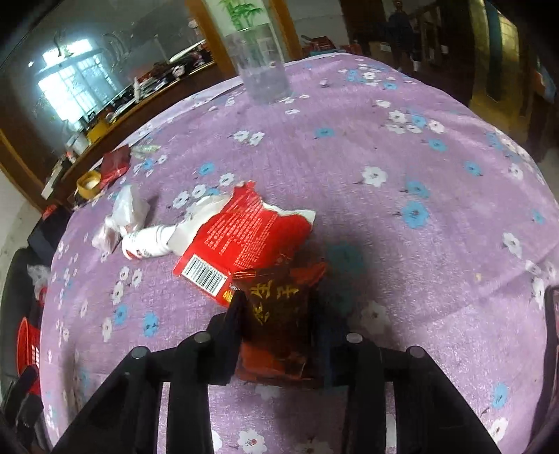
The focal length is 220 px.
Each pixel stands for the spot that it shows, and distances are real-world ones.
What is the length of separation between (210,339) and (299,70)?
53.7 cm

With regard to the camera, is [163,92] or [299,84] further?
[163,92]

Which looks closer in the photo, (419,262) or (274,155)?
(419,262)

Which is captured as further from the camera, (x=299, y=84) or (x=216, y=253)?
(x=299, y=84)

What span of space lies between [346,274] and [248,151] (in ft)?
0.634

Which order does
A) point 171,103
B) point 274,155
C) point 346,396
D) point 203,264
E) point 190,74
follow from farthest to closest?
point 171,103, point 190,74, point 274,155, point 203,264, point 346,396

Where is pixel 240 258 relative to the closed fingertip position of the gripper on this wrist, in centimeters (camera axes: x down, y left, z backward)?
(-2.4, 2.6, -2.1)

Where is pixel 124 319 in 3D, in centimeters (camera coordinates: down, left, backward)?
(7.7, 15.0, -16.4)

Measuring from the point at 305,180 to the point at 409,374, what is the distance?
0.558 feet

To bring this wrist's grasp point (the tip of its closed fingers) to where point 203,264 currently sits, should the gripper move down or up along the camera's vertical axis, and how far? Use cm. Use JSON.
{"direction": "up", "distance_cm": 2.0}

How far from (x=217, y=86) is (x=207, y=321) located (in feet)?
1.919

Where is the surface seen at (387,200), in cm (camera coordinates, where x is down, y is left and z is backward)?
(-3.2, -8.8, -15.0)

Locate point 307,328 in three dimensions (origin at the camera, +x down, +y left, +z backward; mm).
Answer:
(42, -15, -97)

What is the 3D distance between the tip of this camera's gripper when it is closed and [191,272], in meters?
0.064

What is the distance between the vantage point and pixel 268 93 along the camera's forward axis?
1.026ft

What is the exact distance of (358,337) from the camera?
0.247ft

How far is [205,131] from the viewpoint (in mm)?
324

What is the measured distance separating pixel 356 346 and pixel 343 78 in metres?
0.430

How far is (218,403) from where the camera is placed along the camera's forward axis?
10.7 centimetres

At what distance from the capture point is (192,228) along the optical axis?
15.1cm

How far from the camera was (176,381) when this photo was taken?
52 mm

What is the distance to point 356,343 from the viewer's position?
7.2 cm

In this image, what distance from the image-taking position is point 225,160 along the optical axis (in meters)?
0.251

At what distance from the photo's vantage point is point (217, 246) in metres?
0.149

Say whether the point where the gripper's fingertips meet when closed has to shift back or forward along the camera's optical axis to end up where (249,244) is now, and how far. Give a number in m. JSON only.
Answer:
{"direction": "forward", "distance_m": 0.024}

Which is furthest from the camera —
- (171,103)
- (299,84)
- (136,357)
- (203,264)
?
(171,103)

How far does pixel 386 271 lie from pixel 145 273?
212 mm
